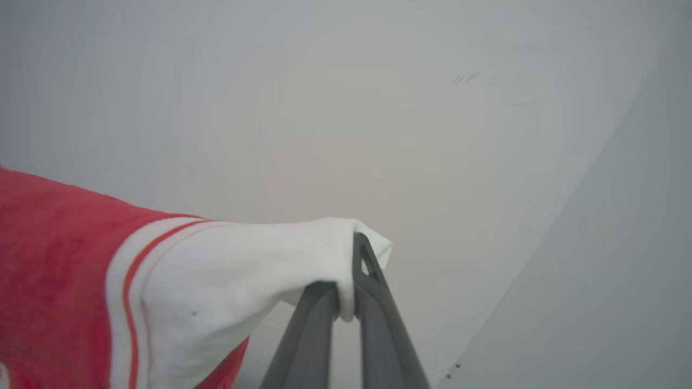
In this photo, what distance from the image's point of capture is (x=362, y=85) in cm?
39.1

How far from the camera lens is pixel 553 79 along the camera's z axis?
14.69 inches

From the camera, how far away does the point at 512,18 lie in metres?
0.37

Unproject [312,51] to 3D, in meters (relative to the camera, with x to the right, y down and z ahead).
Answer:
(-0.049, -0.213, 0.390)

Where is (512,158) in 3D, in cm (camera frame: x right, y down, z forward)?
(24.6, -5.5, 39.1)

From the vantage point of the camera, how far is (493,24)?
0.37 meters

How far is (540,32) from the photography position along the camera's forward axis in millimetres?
366

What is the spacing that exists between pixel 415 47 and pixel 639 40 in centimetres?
32.1

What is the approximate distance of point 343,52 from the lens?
0.39m

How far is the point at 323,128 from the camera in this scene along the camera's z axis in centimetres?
40.4

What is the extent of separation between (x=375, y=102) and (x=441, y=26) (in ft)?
0.47

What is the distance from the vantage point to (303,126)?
40.5 cm

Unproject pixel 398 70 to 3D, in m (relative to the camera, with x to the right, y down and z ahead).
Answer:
(0.077, -0.182, 0.385)

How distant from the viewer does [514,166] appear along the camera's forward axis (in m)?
0.39
